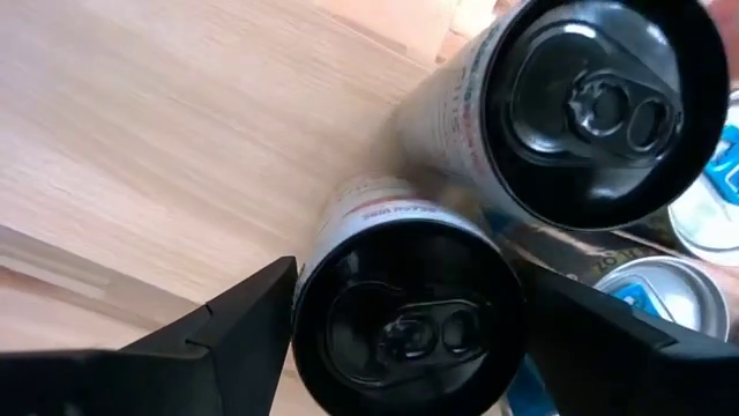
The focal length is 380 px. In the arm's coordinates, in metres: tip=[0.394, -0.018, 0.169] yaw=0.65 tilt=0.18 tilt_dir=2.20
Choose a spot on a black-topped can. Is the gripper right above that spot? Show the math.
Black-topped can: at (397, 329)
Going straight down, the gripper lands at: (412, 271)
Error right in the image ≈ -0.006 m
Error up in the image ≈ -0.004 m
Image right, in the arm's axes = (cos(yaw), sin(yaw)) = (cos(0.65), sin(0.65)) = (0.796, 0.605)
Image up, in the arm's axes = (-sin(yaw), cos(yaw)) = (-0.605, 0.796)
Move = error right × image right + error up × image up = -0.006 × (0.796, 0.605) + (-0.004) × (-0.605, 0.796) = (-0.002, -0.007) m
Target = tip + move = (0.394, -0.018) + (-0.002, -0.007) = (0.392, -0.025) m
Length of the move = √((-0.002)² + (-0.007)²) = 0.007 m
Lined up (within 0.02 m)? 0.007 < 0.02, so yes
